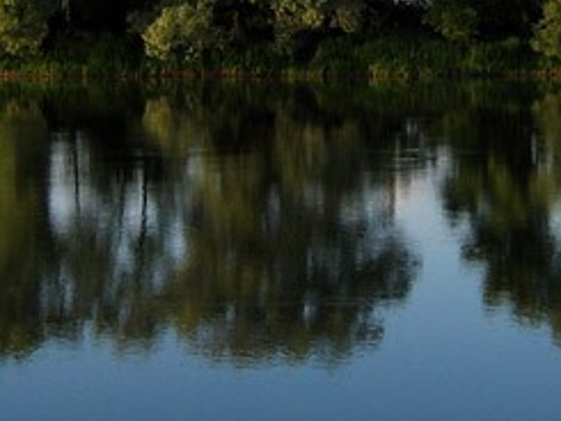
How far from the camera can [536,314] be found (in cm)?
1155

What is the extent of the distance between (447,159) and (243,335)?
42.3ft

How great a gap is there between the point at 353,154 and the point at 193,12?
28919 mm

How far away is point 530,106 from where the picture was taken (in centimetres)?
3659

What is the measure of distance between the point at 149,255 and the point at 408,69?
4085 cm

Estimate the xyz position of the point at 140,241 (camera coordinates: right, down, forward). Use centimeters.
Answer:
(-150, 32, 1510)

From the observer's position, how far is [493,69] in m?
54.4

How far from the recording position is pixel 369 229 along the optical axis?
52.2 feet

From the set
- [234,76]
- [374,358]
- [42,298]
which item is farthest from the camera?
[234,76]

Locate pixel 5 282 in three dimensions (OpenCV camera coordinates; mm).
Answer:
(-2524, 653, 13020)

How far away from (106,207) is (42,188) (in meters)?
2.17

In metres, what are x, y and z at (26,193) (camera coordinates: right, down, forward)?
(-3.46, -0.25, 19.15)

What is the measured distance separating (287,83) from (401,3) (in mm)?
10099

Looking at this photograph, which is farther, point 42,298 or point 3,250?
point 3,250

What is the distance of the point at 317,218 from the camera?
16.8 m

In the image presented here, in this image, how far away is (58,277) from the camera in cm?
1323

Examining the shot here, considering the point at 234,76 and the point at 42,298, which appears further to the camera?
the point at 234,76

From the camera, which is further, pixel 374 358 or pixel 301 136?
pixel 301 136

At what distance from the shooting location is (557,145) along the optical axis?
994 inches

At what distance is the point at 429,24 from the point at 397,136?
29.3 m

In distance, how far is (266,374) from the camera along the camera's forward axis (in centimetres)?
993

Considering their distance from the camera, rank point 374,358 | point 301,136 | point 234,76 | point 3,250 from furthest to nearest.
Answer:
point 234,76 > point 301,136 > point 3,250 > point 374,358

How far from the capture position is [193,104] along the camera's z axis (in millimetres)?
38854
